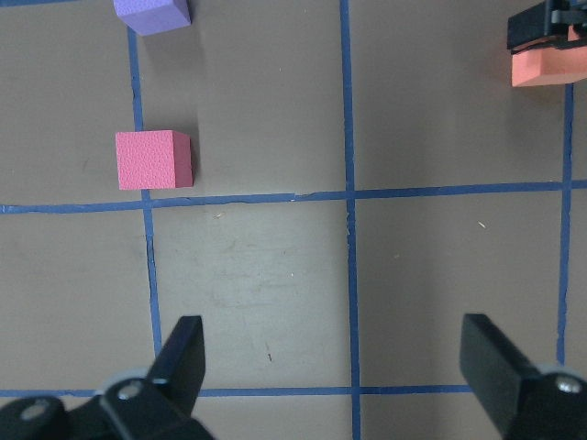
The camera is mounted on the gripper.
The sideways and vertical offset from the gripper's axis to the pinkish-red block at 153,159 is 6.7 in to the left and 1.5 in up.
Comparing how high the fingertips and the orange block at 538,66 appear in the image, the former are lower.
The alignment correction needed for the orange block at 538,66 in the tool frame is 8.3 in to the right and 5.1 in up.
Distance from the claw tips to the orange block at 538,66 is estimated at 14.9 in.
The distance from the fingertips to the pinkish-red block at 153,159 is 13.5 in.
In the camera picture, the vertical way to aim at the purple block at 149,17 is up.
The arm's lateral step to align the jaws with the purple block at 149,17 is 6.9 in to the left.
